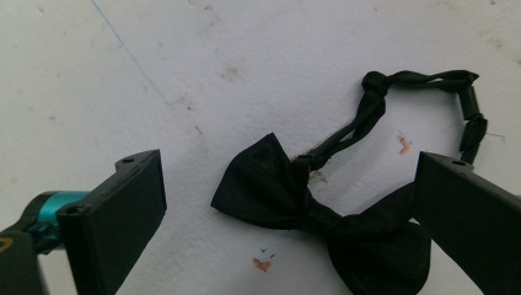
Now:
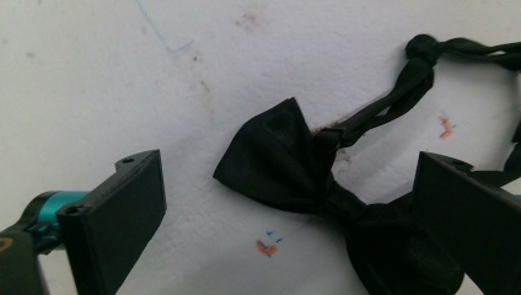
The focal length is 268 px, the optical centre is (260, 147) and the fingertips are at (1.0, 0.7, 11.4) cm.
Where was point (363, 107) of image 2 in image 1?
[332, 134]
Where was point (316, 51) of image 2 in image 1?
[289, 92]
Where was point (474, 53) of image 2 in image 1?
[417, 82]
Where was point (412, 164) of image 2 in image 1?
[379, 178]
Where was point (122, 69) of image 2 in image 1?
[129, 122]
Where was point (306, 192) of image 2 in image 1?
[289, 210]
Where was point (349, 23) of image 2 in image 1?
[314, 67]
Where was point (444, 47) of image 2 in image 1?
[391, 80]
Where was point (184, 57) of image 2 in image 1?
[180, 107]
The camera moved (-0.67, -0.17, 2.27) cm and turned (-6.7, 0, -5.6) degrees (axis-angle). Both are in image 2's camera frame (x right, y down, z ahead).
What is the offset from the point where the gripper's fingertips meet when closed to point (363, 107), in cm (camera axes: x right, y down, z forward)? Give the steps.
Match in image 1: (332, 134)
Lens distortion: small
With the camera's turn undone = (332, 134) rotated by (6.7, 0, 5.6) degrees = (335, 110)
Disparity in x = 335 − 363 = -28 px
Pixels from centre = 335 − 260 = 75 px
Depth = (focal length × move right − pixels from centre × move ahead) ÷ disparity = (268 × (-0.67) − 75 × 2.27) ÷ (-28) = (-179.56 − 170.25) ÷ (-28) = -349.81 ÷ (-28) = 12.5 cm
Right of the camera = (x − centre x) × depth ÷ focal length = (363 − 260) × 12.5 ÷ 268 = 4.8 cm
Down from the camera = (y − centre y) × depth ÷ focal length = (107 − 147) × 12.5 ÷ 268 = -1.9 cm
Offset = (right, down, depth) − fingertips = (4.8, -1.9, 12.5) − (1.0, 0.7, 11.4) = (3.8, -2.6, 1.1) cm
Between the fingers? no
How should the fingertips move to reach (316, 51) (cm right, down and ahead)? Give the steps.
Match in image 1: (289, 92)
Lens distortion: small
With the camera's turn undone = (289, 92) rotated by (6.7, 0, 5.6) degrees = (297, 62)
Disparity in x = 297 − 316 = -19 px
Pixels from centre = 297 − 260 = 37 px
Depth = (focal length × move right − pixels from centre × move ahead) ÷ disparity = (268 × (-0.67) − 37 × 2.27) ÷ (-19) = (-179.56 − 83.99) ÷ (-19) = -263.55 ÷ (-19) = 13.9 cm
Right of the camera = (x − centre x) × depth ÷ focal length = (316 − 260) × 13.9 ÷ 268 = 2.9 cm
Down from the camera = (y − centre y) × depth ÷ focal length = (51 − 147) × 13.9 ÷ 268 = -5.0 cm
Offset = (right, down, depth) − fingertips = (2.9, -5.0, 13.9) − (1.0, 0.7, 11.4) = (1.9, -5.7, 2.5) cm
Between the fingers? no
